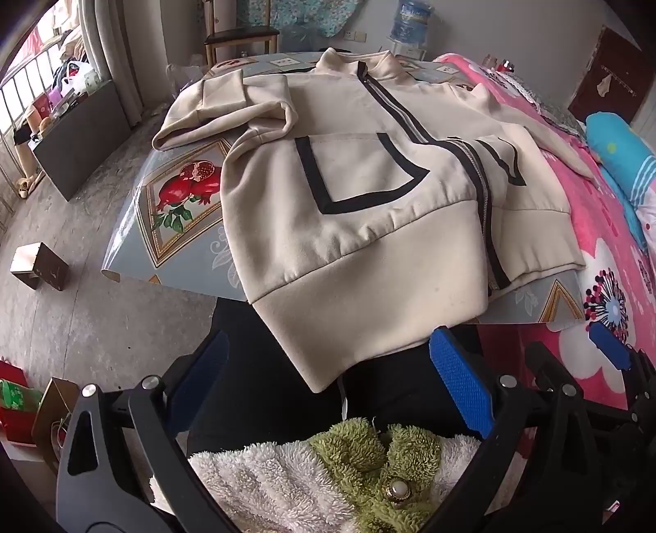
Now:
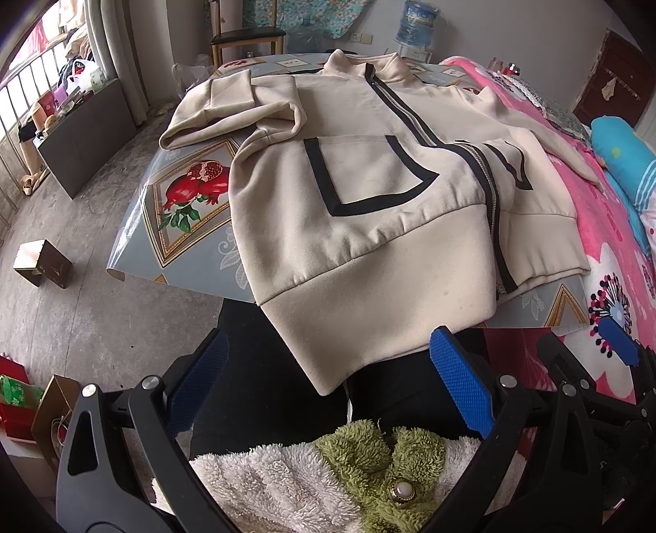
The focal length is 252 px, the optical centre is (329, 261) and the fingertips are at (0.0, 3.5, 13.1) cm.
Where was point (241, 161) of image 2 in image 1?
[232, 161]
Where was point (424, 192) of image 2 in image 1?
[414, 189]
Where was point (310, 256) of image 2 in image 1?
[300, 254]
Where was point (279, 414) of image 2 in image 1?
[274, 412]
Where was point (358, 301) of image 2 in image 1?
[349, 298]
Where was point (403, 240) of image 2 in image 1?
[393, 237]
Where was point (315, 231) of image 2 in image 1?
[305, 229]
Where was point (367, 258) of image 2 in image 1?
[357, 255]
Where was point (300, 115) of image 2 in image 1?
[291, 113]
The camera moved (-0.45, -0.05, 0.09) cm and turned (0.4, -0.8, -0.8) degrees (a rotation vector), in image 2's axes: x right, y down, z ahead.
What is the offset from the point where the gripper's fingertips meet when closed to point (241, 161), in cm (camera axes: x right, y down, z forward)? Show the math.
In image 1: (232, 161)
Lens distortion: too large to triangulate
Depth by eye ≈ 23.6 cm
Right of the camera ≈ -9.2 cm
Down from the camera ≈ -10.3 cm
From the fingertips = (right, down, depth) - fingertips = (-9.2, -10.3, 23.6) - (0.0, 3.5, 13.1) = (-9.2, -13.8, 10.5) cm
Between the fingers? no
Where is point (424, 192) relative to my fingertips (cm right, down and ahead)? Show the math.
In image 1: (414, 189)
Lens distortion: small
Corrected for the turn = (414, 189) rotated by (-0.4, 0.8, 0.8) degrees = (419, 192)
Parallax in x = 419 - 424 = -5 px, too small to triangulate
Depth by eye ≈ 20.7 cm
Right of the camera ≈ 8.4 cm
Down from the camera ≈ -6.1 cm
From the fingertips = (right, down, depth) - fingertips = (8.4, -6.1, 20.7) - (0.0, 3.5, 13.1) = (8.4, -9.6, 7.6) cm
Between the fingers? no
